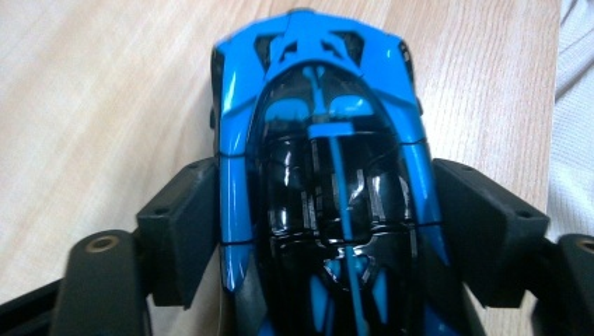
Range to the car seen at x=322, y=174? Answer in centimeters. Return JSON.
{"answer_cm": 7.4}
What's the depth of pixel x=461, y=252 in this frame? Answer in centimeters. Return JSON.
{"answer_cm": 7.5}
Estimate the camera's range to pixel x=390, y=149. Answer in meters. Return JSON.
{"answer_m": 0.080}
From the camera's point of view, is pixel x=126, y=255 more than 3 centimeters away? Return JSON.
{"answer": true}
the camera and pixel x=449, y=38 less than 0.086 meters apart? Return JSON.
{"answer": false}
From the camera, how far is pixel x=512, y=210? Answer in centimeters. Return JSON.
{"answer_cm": 6.3}
